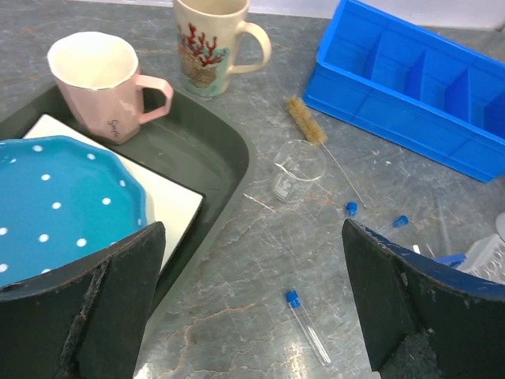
After spinning the image half a turn, is the dotted plate at <71, 200> on the left-hand side? Return JSON.

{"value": "no"}

Is the claim 'the dotted plate at <71, 200> is not on the right side of the photo' correct? Return JSON.

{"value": "yes"}

